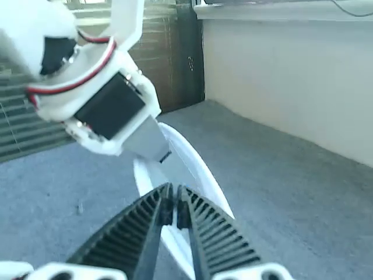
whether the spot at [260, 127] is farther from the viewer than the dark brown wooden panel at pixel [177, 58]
No
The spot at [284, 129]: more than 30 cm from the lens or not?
Yes
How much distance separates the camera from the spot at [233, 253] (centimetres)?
8.4 cm
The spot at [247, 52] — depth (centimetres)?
62.8 cm
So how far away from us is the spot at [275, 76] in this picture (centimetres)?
58.6 cm
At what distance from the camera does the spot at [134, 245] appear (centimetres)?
9.0 cm
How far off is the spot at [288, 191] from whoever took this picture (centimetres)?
43.6 cm
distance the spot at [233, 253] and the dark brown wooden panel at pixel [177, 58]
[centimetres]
71.4 cm
